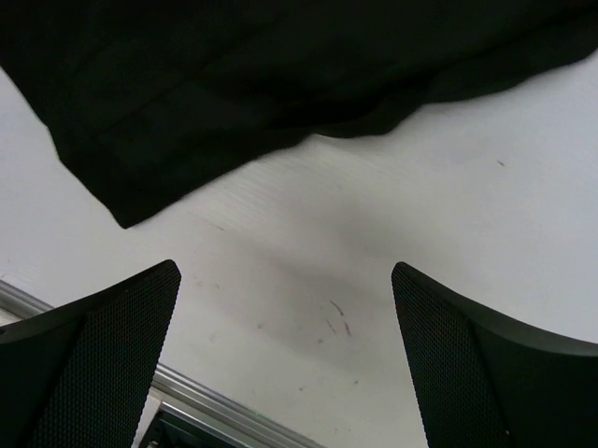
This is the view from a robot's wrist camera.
Compute the depth difference, the clothing at [281, 76] minus the surface at [90, 419].
=> approximately 12.4 centimeters
How far off is the rail at [216, 411] from whoever took this picture?
=> approximately 35.9 centimeters
Calculate the distance from the surface at [164, 203] to the rail at [216, 411].
=> approximately 21.3 centimeters
The surface at [164, 203] is how far from the camera?
=> approximately 28.7 centimeters
Estimate how far from the lens the surface at [497, 416] is.
=> approximately 7.2 centimeters
What's the distance from my viewpoint to the surface at [402, 243]?
=> approximately 27.4 centimeters
farther from camera: the surface at [258, 344] or the surface at [338, 130]?
=> the surface at [258, 344]
Range to the surface at [209, 287]?
=> approximately 31.2 centimeters
